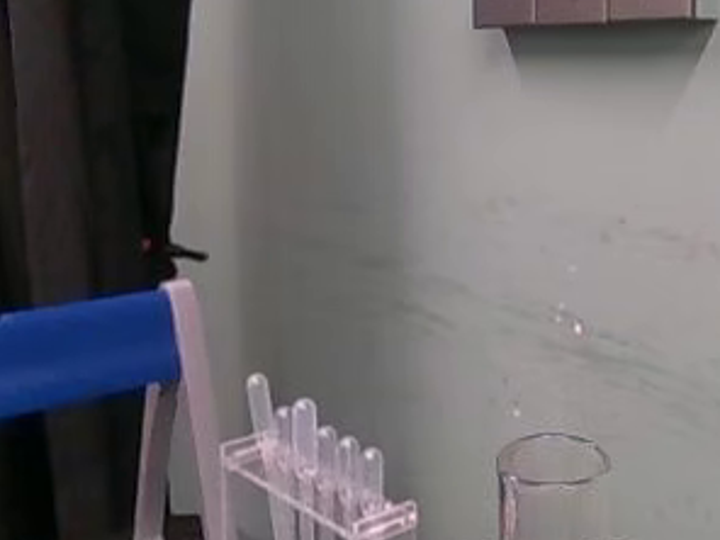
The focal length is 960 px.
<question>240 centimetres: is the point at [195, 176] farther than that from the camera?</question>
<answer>No.</answer>
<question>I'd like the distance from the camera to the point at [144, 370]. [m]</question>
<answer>Depth: 0.774 metres.</answer>
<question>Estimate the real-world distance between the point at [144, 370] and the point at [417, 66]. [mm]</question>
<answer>It's about 508 millimetres.</answer>
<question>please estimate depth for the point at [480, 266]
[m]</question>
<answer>Maybe 1.047 metres.</answer>
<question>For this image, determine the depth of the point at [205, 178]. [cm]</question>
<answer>Its depth is about 159.6 centimetres.</answer>
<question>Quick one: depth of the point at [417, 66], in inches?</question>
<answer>43.3 inches, roughly.</answer>
